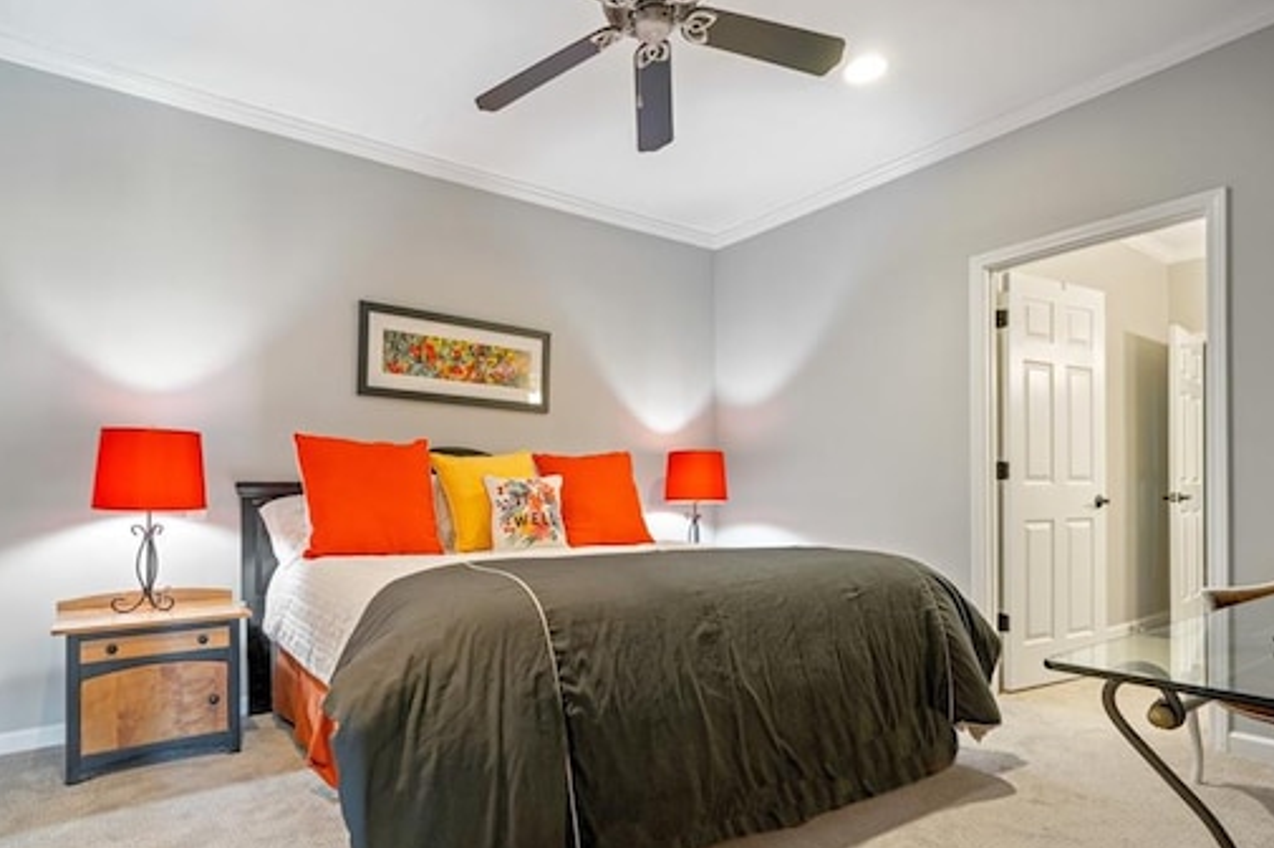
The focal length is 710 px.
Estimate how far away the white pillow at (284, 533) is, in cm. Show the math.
Edge pixels: (278, 498), (299, 559)
True size ≈ 26.9 cm
Size in pixels = √((299 - 278)² + (559 - 498)²) = 65 px
Depth = focal length × true size / size in pixels = 710 × 26.9 / 65 = 293.8 cm
